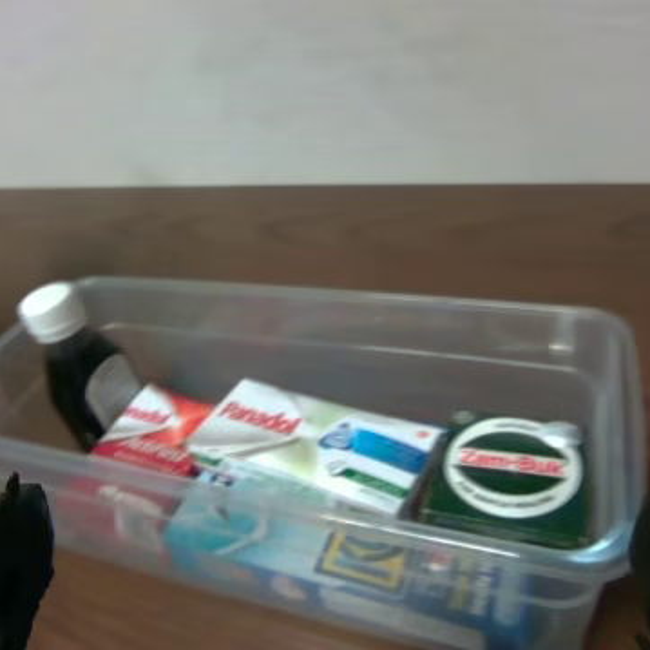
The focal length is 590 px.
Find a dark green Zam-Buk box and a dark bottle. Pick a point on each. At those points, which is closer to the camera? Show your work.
Dark green Zam-Buk box: pixel (509, 475), depth ≈ 25.2 cm
Dark bottle: pixel (95, 384), depth ≈ 34.0 cm
Comparison: 25.2 < 34.0
Answer: dark green Zam-Buk box
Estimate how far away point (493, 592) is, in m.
0.208
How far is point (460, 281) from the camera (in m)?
0.470
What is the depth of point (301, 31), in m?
0.572
